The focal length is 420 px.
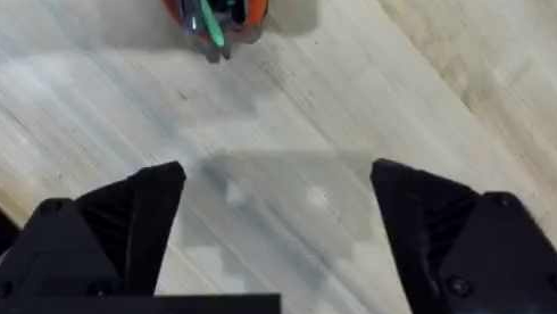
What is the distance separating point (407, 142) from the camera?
17.20 inches

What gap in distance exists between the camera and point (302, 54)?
1.368 feet

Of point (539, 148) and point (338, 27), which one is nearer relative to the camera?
point (338, 27)

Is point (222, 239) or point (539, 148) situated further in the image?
point (539, 148)

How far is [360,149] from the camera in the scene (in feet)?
1.42

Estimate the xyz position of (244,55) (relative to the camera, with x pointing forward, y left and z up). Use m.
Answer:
(0.410, 0.033, 0.101)

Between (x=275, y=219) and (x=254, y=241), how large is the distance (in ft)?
0.10

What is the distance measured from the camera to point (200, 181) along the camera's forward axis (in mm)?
413

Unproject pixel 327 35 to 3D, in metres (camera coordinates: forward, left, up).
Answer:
(0.419, -0.050, 0.123)

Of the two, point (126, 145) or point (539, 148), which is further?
point (539, 148)

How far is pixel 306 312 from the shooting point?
1.432 ft

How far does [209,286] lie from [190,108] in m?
0.18

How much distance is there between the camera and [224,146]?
1.358ft

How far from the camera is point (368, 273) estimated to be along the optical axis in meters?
0.44

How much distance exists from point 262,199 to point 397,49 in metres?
0.21

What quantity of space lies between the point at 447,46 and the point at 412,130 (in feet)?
0.32

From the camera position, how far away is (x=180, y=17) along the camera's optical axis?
1.107 ft

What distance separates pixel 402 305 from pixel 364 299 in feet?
0.14

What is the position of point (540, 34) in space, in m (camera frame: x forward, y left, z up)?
(0.447, -0.283, 0.132)

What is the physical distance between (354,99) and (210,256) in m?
0.21

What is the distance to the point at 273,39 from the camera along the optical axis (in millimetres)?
412
